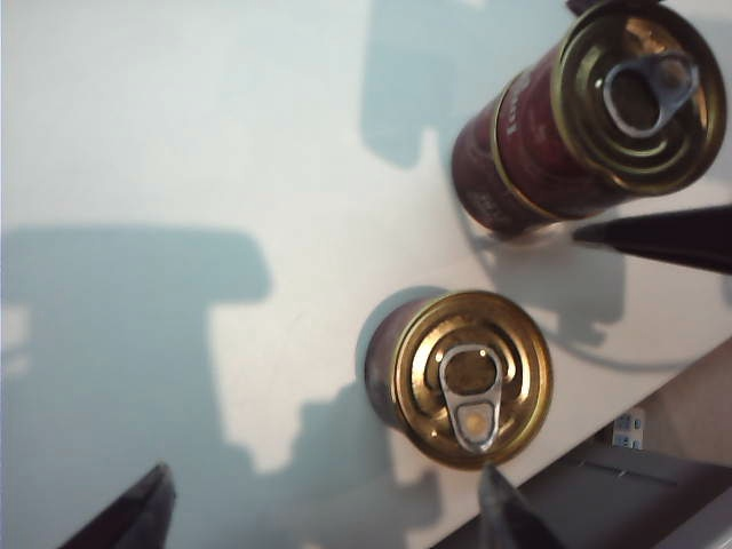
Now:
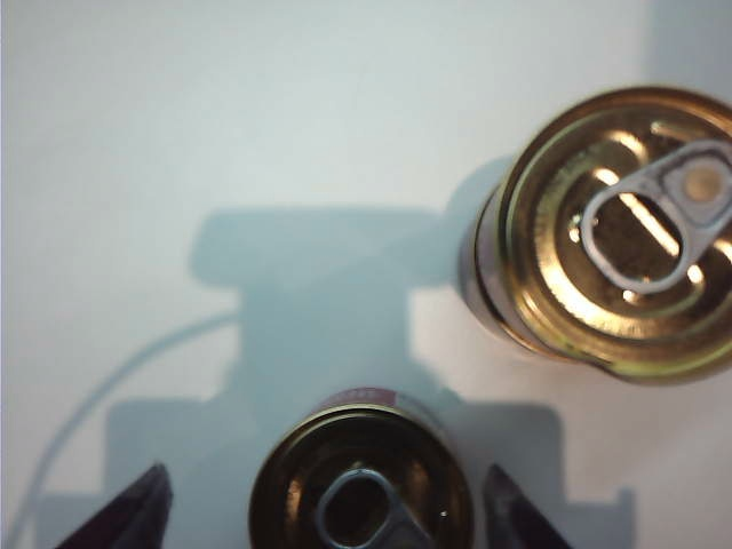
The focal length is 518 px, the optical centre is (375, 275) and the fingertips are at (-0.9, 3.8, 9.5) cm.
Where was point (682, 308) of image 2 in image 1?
[655, 152]
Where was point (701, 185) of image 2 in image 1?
[672, 77]
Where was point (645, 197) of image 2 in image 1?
[640, 76]
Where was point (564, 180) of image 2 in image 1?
[595, 53]
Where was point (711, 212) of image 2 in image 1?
[677, 93]
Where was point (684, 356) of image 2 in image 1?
[657, 181]
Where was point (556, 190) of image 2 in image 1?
[590, 59]
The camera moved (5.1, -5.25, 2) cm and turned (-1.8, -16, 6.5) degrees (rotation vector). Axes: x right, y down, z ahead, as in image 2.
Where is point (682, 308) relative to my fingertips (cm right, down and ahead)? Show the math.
Same point in image 1: (655, 152)
Lens distortion: small
Without the rotation = (655, 152) rotated by (1.8, 16, -6.5) degrees = (864, 57)
Parallax in y = 57 - 308 = -251 px
Pixels from centre = 57 - 275 = -218 px
Depth = (focal length × move down - pixels from centre × move ahead) / parallax = (518 × (-5.25) - (-218) × 2) / (-251) = (-2719.5 - (-436)) / (-251) = -2283.5 / (-251) = 9.1 cm
Right of the camera = (x - centre x) × depth / focal length = (682 - 375) × 9.1 / 518 = 5.4 cm
Down from the camera = (y - centre y) × depth / focal length = (308 - 275) × 9.1 / 518 = 0.6 cm
From the fingertips = (right, down, depth) - fingertips = (5.4, 0.6, 9.1) - (-0.9, 3.8, 9.5) = (6.3, -3.2, -0.4) cm
If I closed now, would that point be between the fingertips? no
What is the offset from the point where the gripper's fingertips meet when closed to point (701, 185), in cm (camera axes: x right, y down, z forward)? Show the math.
Same point in image 1: (672, 77)
Lens distortion: small
Without the rotation = (672, 77) rotated by (1.8, 16, -6.5) degrees = (880, -42)
Parallax in y = -42 - 185 = -227 px
Pixels from centre = -42 - 275 = -317 px
Depth = (focal length × move down - pixels from centre × move ahead) / parallax = (518 × (-5.25) - (-317) × 2) / (-227) = (-2719.5 - (-634)) / (-227) = -2085.5 / (-227) = 9.2 cm
Right of the camera = (x - centre x) × depth / focal length = (701 - 375) × 9.2 / 518 = 5.8 cm
Down from the camera = (y - centre y) × depth / focal length = (185 - 275) × 9.2 / 518 = -1.6 cm
From the fingertips = (right, down, depth) - fingertips = (5.8, -1.6, 9.2) - (-0.9, 3.8, 9.5) = (6.7, -5.4, -0.3) cm
If I closed now, would that point be between the fingertips? no
